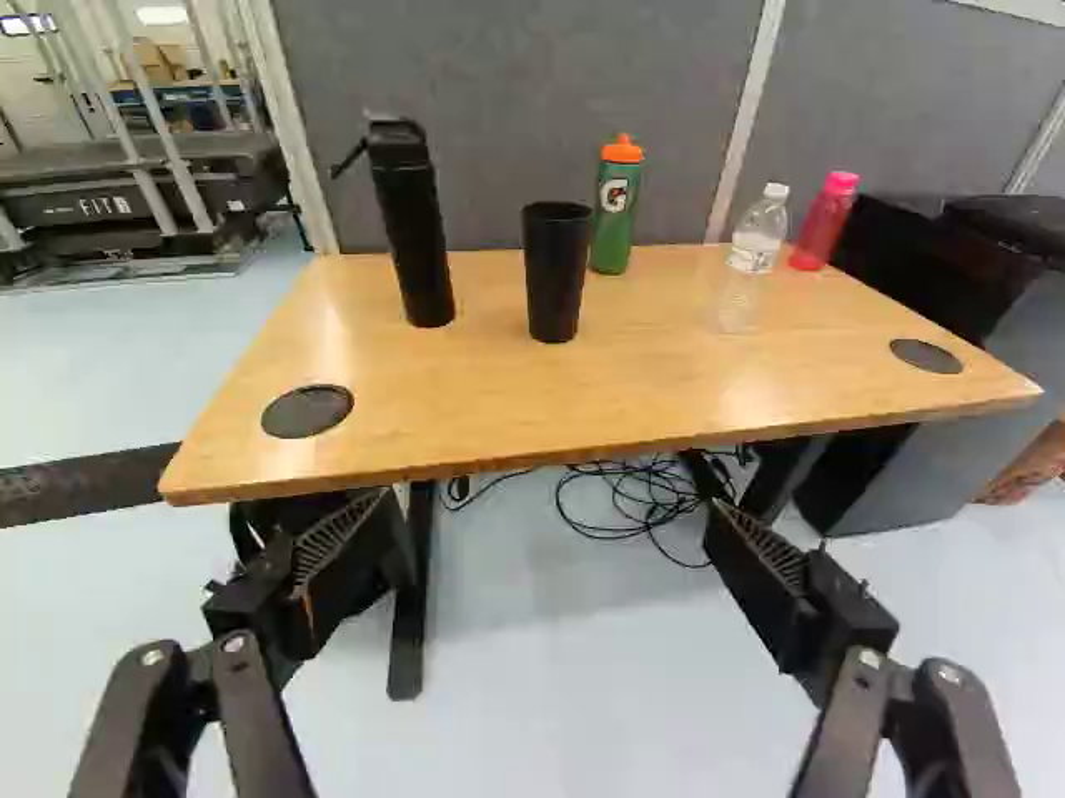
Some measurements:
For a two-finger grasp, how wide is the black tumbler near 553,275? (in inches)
2.9 inches
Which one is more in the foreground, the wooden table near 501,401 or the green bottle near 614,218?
the wooden table
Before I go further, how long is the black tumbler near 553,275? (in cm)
18.2 centimeters
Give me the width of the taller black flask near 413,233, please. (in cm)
6.9 centimeters
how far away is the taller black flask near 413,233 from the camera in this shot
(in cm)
50.3 centimeters
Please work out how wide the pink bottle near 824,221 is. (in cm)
7.3 centimeters
